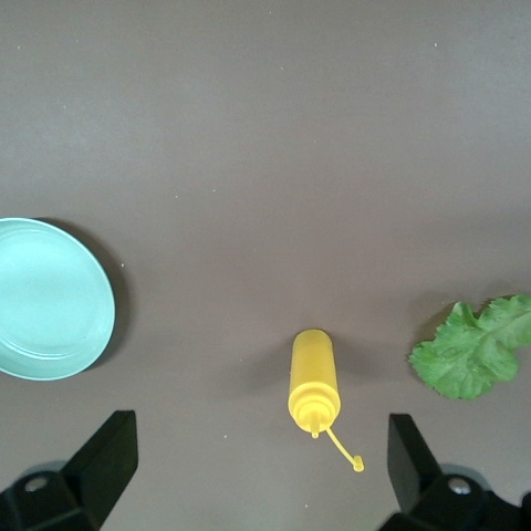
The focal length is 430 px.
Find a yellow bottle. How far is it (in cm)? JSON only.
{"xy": [315, 403], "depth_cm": 37.5}
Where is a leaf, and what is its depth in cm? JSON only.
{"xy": [470, 354], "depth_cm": 50.7}
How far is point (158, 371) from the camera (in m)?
0.535
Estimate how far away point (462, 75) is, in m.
0.438
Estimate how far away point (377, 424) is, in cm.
54.6
